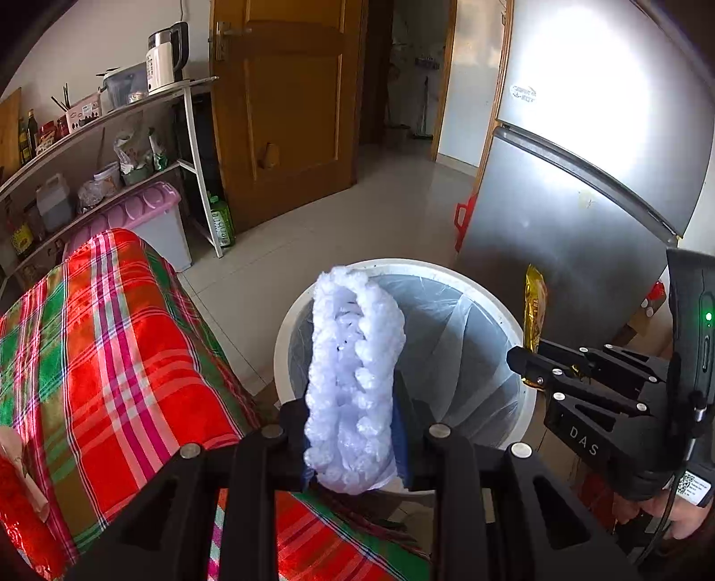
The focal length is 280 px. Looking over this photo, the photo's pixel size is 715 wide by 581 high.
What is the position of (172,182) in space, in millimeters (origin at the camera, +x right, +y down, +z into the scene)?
(-830, -574, 965)

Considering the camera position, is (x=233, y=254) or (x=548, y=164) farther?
(x=233, y=254)

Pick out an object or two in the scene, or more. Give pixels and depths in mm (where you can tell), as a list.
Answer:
- wrapper (534,308): 164 mm
- white trash bin (286,322): 243 mm
- silver fridge (581,201)
- white foam fruit net (352,380)

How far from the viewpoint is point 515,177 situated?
461 millimetres

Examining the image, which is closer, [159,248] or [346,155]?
[159,248]

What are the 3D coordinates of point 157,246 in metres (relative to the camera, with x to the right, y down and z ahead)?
(-0.725, -0.228, 0.810)

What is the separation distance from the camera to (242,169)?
0.989 m

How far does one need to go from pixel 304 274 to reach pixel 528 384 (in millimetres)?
929

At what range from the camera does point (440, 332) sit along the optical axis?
33.7 cm

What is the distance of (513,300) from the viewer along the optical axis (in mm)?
619

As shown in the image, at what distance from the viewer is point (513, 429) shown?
0.593ft

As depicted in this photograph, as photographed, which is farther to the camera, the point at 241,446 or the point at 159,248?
the point at 159,248

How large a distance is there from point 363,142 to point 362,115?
28.9cm

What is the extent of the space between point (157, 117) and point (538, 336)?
4.714ft

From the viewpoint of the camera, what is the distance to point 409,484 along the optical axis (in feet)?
0.212

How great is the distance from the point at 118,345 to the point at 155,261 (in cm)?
19.7

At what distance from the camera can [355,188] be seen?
156.5 centimetres

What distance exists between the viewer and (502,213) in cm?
53.4
